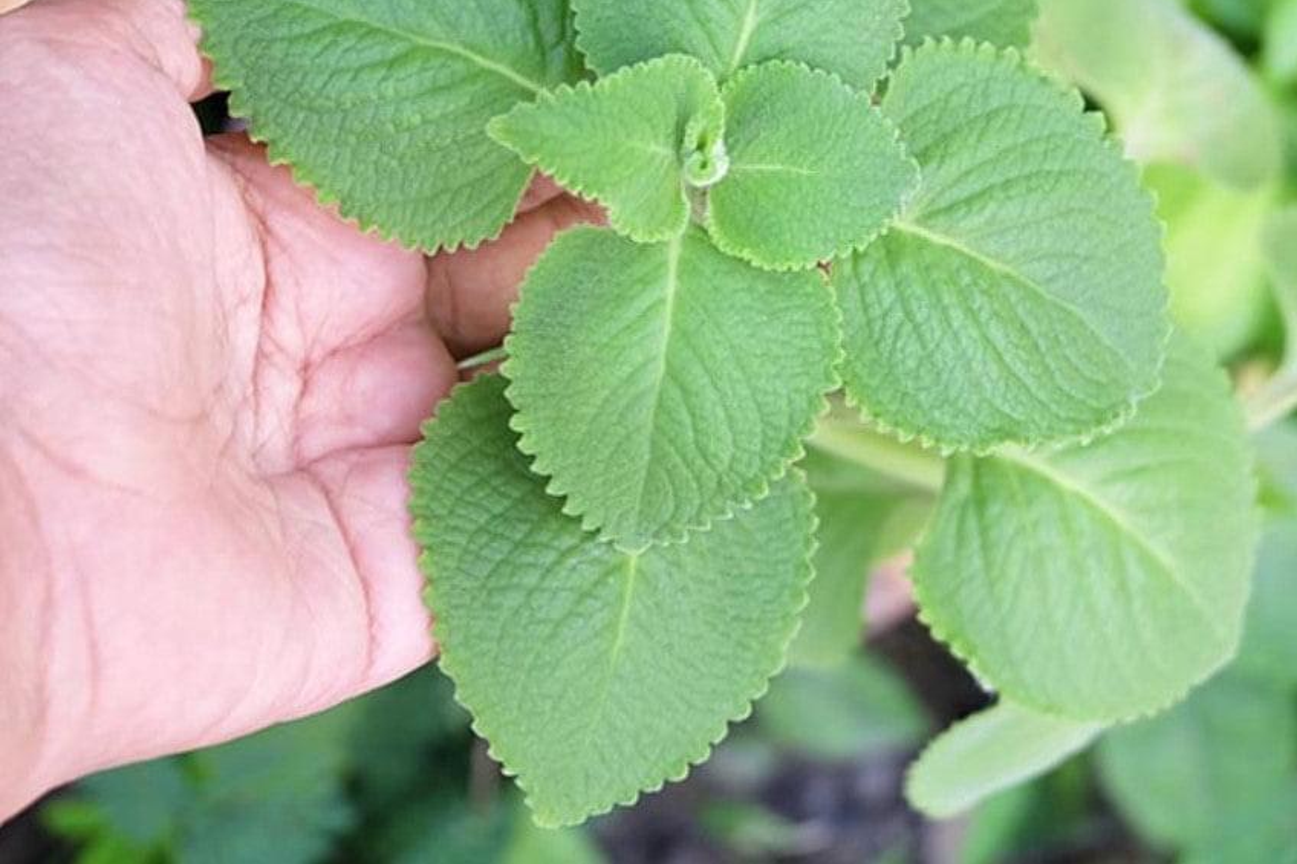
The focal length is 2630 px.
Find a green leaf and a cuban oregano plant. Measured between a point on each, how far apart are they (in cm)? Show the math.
Green leaf: at (592, 618), depth ≈ 34.1 cm
Cuban oregano plant: at (748, 272), depth ≈ 33.2 cm
Gap in the image plane ≈ 4.9 cm
Depth gap = 34.1 − 33.2 = 0.9 cm
Total distance = √(gap in the image plane² + depth gap²) = √(4.9² + 0.9²) = 5.0 cm
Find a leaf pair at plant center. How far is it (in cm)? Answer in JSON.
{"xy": [728, 150], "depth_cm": 33.0}
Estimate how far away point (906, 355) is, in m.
0.33
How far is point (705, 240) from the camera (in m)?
0.33
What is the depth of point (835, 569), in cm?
40.8
